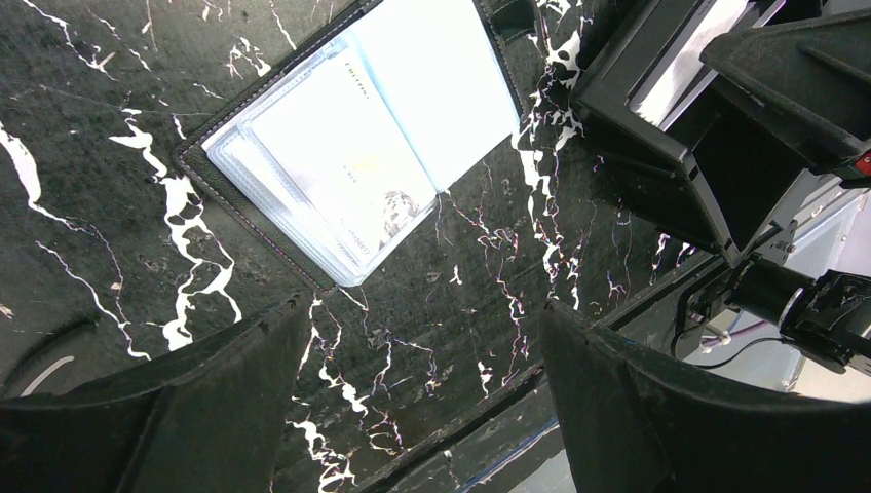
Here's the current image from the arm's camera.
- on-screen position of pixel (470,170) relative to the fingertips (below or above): above
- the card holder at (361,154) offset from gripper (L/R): 2.8 centimetres left
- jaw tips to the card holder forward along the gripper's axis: 8.0 centimetres
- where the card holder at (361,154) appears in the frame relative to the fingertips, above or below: above
